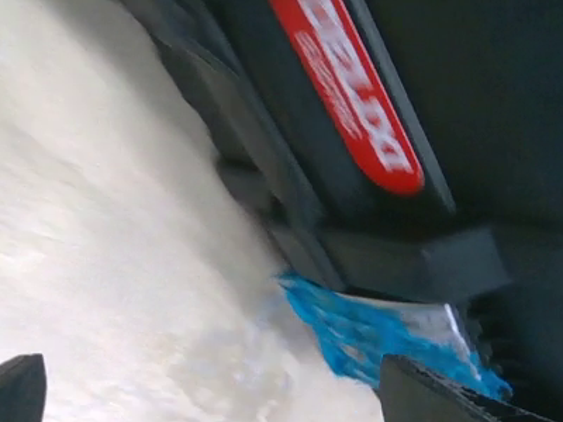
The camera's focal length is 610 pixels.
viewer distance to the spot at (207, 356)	33.5 cm.
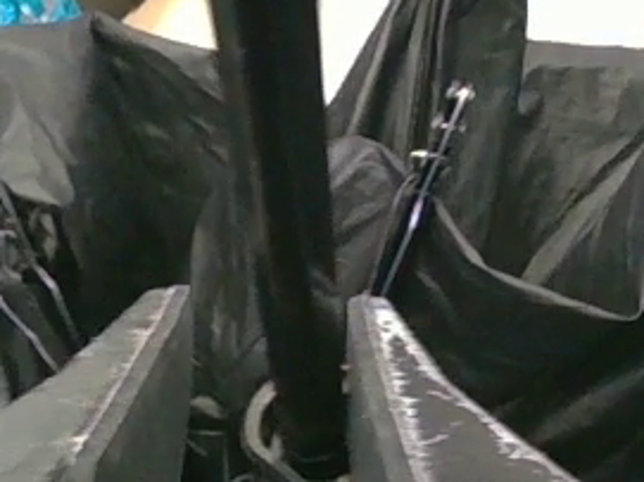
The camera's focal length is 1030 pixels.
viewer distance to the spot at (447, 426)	9.7 cm.
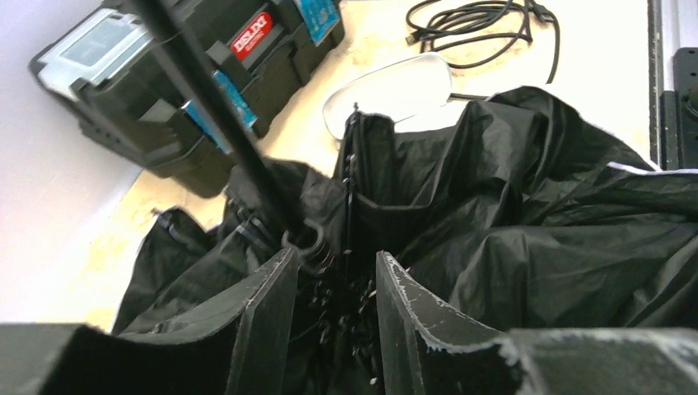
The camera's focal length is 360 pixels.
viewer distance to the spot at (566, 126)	25.7 cm.
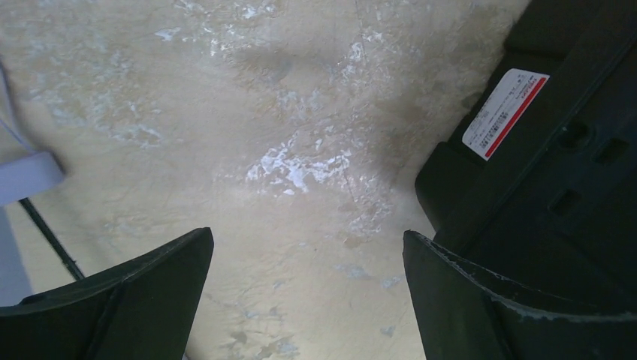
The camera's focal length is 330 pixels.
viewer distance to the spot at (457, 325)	8.8 cm.
